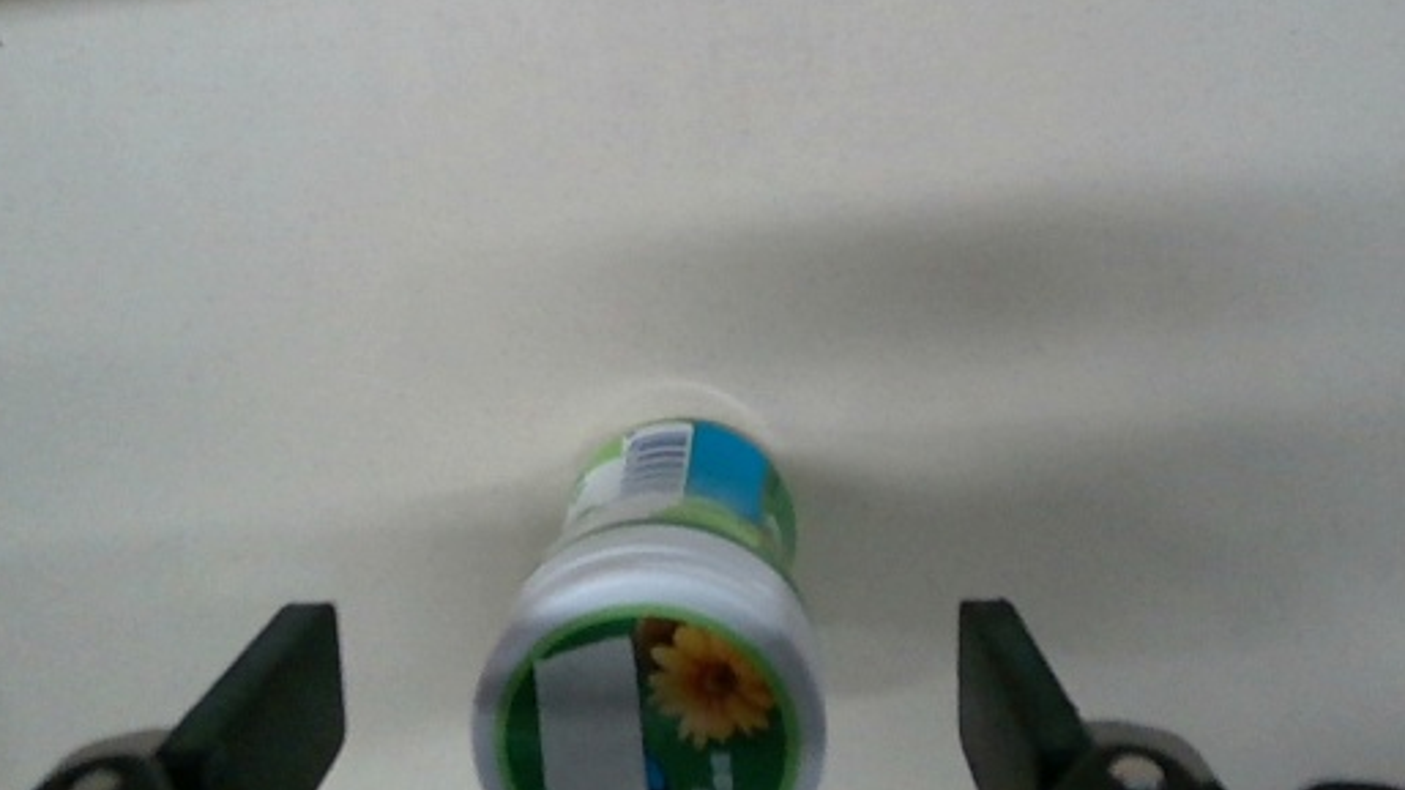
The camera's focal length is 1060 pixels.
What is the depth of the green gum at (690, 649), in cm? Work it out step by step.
Physical size ≈ 5.1 cm
Edges: (478, 681), (811, 631)
Size in the image = √((811 - 478)² + (681 - 631)²) = 337 px
Depth = focal length · physical size / size in the image = 1060 · 5.1 / 337 = 16.0 cm
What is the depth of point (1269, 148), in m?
0.23
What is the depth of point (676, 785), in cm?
15.9
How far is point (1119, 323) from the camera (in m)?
0.23
